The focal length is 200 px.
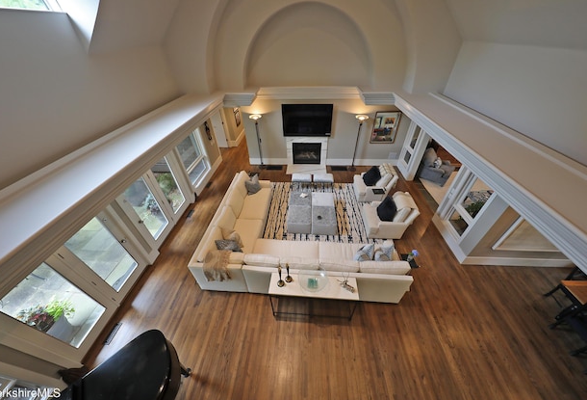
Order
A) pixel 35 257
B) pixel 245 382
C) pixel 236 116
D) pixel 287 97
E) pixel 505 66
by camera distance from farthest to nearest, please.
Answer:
1. pixel 236 116
2. pixel 287 97
3. pixel 505 66
4. pixel 245 382
5. pixel 35 257

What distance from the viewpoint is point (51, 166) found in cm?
243

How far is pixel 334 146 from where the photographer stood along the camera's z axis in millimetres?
6649

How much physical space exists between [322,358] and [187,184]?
15.9 feet

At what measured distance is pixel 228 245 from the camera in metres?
3.53

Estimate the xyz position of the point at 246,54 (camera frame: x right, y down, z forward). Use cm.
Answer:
(-118, -368, 514)

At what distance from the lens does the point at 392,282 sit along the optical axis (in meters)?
3.06

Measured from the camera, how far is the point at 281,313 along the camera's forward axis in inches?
132

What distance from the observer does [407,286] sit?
10.1 ft

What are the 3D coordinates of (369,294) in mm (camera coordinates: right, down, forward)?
(1250, 1555, 3305)

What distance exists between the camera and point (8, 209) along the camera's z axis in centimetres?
189

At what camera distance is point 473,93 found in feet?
13.5

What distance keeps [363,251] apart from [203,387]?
303 centimetres

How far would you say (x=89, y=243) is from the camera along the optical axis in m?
3.09

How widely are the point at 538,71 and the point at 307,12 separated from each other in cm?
462

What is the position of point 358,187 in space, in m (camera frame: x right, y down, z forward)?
(1.76, -0.34, 5.44)

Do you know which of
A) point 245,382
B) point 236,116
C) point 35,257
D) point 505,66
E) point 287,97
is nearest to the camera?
point 35,257

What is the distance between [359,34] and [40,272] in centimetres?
738

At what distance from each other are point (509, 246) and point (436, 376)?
9.13 ft

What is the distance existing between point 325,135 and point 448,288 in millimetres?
4858

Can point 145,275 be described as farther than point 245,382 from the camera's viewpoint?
Yes

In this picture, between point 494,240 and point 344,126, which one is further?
point 344,126

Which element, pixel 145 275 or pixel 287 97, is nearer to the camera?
pixel 145 275
